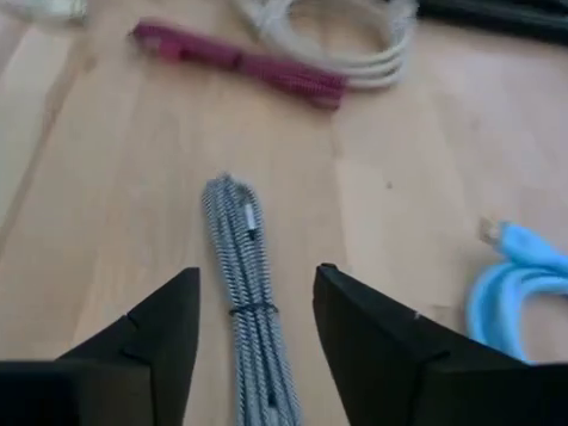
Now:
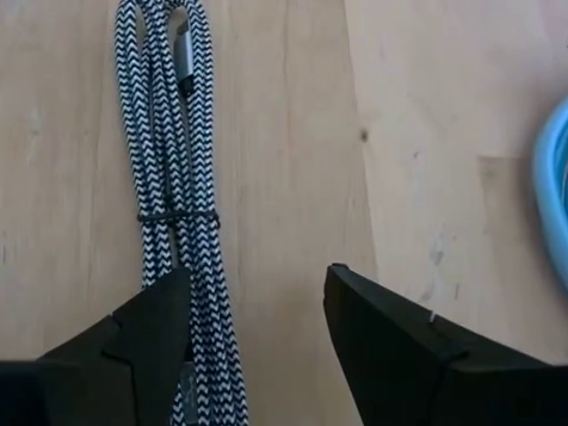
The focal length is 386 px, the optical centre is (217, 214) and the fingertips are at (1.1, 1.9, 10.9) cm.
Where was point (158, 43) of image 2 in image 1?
[233, 206]
